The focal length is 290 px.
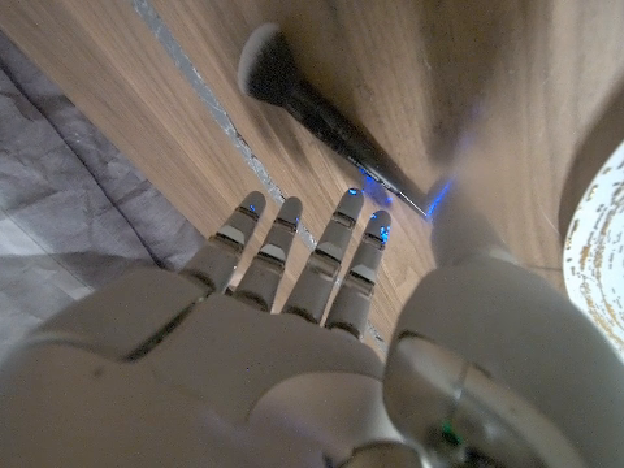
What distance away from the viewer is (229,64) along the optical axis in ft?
0.578

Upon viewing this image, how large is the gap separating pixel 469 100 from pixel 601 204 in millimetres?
60

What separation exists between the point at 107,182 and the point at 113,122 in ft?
0.309

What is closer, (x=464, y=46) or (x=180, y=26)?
(x=464, y=46)

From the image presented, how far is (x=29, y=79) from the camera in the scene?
1.097 feet

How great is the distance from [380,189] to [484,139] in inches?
2.59

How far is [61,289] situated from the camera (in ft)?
1.198

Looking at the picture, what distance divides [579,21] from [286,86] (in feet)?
0.365

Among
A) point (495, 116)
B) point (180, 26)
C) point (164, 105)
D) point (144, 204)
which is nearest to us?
point (495, 116)

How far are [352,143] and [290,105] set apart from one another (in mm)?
37

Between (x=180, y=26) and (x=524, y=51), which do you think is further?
(x=180, y=26)

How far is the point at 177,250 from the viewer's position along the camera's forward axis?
0.460 meters

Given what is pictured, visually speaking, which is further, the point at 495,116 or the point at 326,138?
the point at 326,138

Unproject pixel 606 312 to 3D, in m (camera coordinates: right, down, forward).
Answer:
(0.149, 0.037, 0.143)

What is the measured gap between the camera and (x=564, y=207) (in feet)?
0.426

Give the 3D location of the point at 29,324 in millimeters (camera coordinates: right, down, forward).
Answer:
(-327, 97, 339)

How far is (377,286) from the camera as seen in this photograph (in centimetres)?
28.5

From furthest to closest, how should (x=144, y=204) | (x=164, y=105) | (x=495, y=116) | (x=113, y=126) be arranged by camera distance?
(x=144, y=204) > (x=113, y=126) > (x=164, y=105) > (x=495, y=116)

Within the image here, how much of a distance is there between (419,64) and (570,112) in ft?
0.186

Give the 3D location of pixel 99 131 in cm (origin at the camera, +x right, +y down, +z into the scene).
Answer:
(-27.2, -12.0, 38.2)

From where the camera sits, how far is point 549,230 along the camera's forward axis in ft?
0.466

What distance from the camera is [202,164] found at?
0.293 m

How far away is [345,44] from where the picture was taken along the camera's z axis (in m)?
0.131
